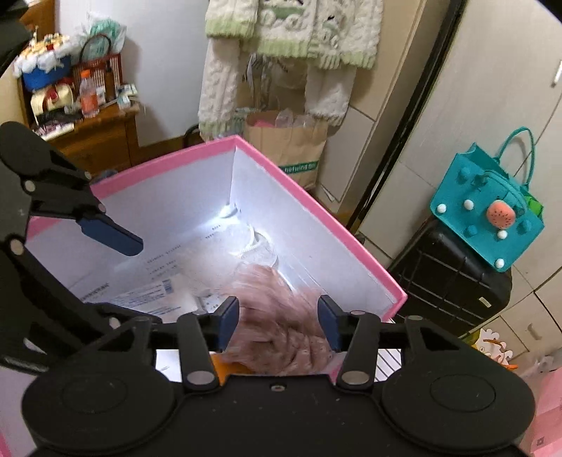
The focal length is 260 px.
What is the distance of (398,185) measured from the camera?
0.831m

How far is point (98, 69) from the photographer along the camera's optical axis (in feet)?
2.120

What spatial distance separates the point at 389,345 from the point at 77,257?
24.9 centimetres

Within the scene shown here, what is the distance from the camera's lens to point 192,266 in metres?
0.225

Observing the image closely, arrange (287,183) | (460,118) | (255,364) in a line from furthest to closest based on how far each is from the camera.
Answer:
(460,118), (287,183), (255,364)

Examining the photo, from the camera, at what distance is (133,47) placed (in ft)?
2.529

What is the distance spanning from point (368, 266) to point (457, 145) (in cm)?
70.7

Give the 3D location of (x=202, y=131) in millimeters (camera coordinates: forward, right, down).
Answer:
(776, -241, -366)

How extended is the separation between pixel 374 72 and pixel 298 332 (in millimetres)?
967

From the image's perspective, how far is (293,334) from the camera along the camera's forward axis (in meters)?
0.193

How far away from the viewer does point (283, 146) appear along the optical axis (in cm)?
88.8

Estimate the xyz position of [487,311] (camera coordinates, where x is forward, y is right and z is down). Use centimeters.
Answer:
(54.8, 60.0, 19.3)

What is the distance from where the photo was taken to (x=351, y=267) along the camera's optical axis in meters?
0.188

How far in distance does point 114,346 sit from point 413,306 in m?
0.844

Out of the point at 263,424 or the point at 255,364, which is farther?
the point at 255,364

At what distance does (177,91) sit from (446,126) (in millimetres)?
1191

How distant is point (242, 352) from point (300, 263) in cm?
9.9

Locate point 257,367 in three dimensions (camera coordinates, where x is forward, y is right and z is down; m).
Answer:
(0.176, -0.014, 0.090)

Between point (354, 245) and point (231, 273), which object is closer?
point (354, 245)

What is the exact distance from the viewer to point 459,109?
0.538m

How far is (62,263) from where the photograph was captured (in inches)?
7.03

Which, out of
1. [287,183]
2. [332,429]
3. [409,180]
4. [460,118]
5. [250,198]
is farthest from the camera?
[409,180]

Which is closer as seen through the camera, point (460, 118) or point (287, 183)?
point (287, 183)
